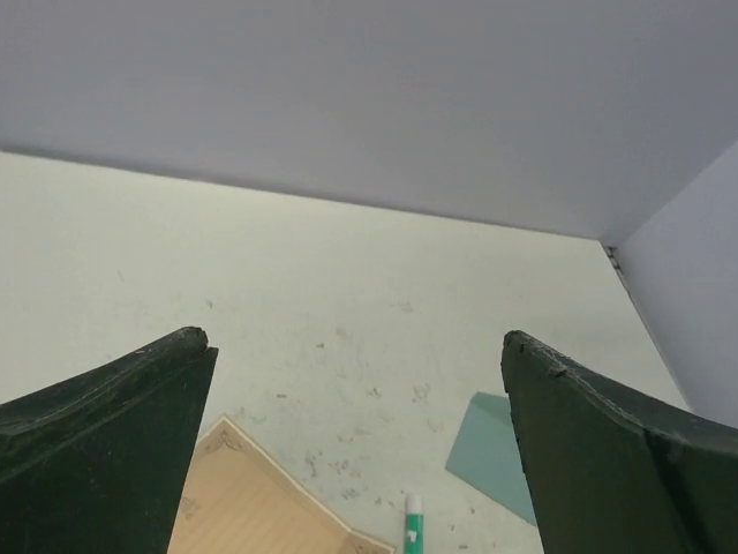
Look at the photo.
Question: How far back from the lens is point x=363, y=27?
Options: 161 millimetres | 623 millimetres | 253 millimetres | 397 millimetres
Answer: 623 millimetres

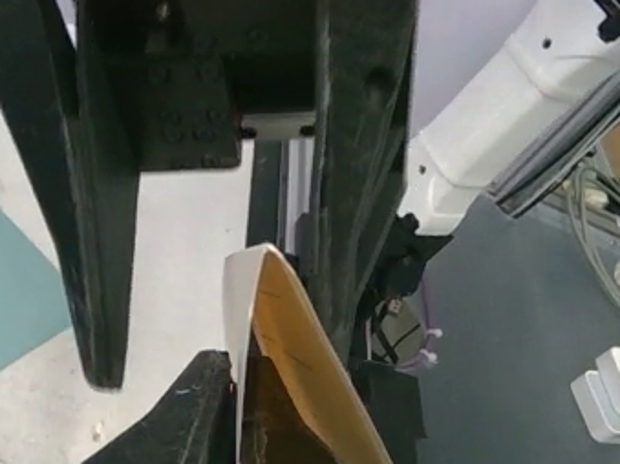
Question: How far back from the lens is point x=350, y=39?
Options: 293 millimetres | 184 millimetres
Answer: 184 millimetres

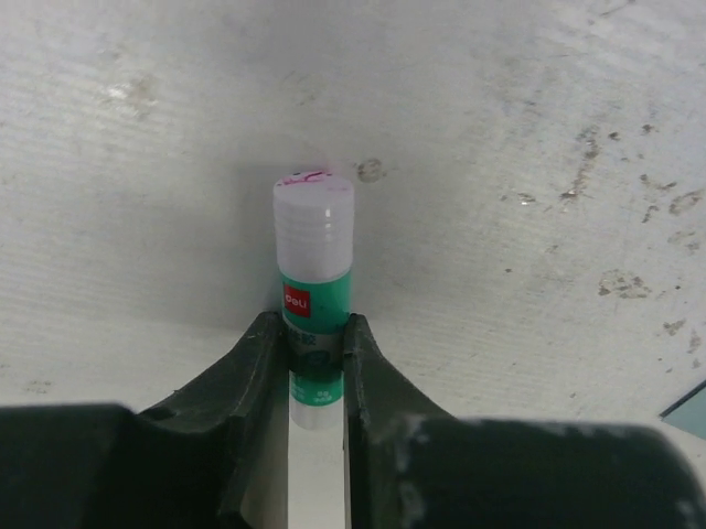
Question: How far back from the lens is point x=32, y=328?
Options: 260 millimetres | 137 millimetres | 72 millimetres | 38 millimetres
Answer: 137 millimetres

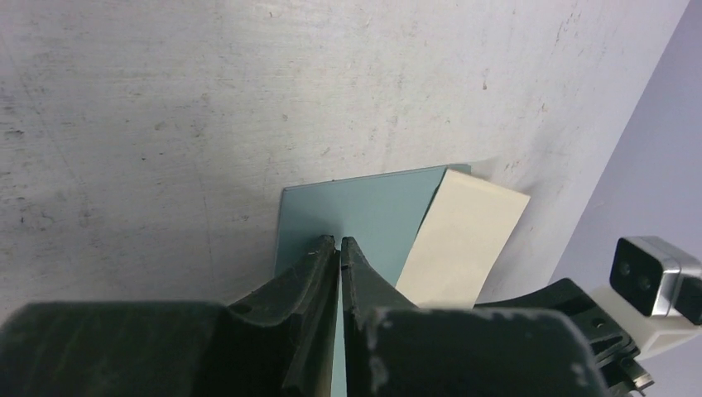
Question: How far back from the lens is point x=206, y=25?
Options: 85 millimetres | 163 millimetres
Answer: 85 millimetres

